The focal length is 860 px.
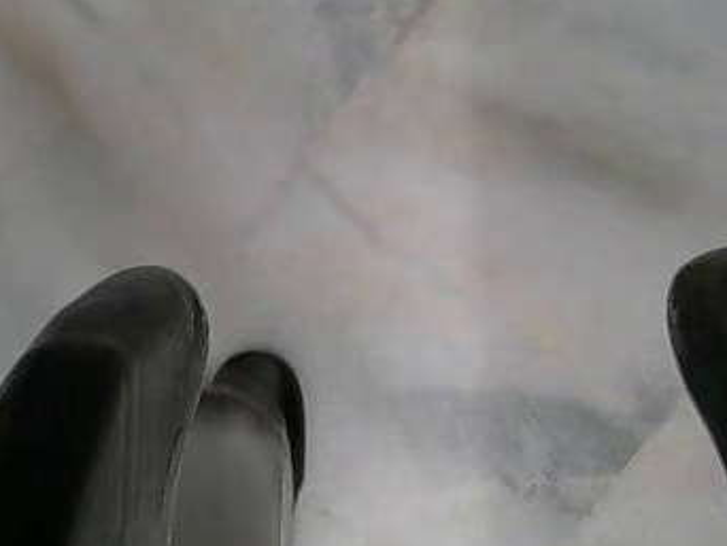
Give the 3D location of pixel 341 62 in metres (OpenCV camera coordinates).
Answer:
(-0.017, -0.152, 0.617)

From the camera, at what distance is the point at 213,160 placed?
0.615 meters

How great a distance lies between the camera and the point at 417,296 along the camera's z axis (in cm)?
62.6

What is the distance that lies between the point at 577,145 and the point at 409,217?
131 millimetres

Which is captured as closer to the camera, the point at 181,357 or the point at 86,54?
the point at 181,357

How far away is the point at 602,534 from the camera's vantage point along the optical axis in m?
0.639

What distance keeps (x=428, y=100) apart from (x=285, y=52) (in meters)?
0.109

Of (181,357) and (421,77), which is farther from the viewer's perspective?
(421,77)

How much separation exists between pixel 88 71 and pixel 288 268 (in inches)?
8.04

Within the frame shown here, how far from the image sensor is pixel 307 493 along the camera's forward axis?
625 mm

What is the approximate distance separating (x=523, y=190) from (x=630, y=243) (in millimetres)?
86

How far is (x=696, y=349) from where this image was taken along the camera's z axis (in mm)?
97

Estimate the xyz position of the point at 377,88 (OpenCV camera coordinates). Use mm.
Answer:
(9, -134, 619)

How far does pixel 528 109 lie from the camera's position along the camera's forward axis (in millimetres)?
625

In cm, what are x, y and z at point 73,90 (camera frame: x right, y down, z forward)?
(-21.2, -13.3, 60.7)

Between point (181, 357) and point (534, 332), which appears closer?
point (181, 357)

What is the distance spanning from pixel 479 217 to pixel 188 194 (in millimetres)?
212

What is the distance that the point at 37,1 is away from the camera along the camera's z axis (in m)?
0.603

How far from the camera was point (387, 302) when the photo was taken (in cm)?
62.4

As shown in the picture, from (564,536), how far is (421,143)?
0.306 metres

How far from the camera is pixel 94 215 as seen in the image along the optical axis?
2.006 feet
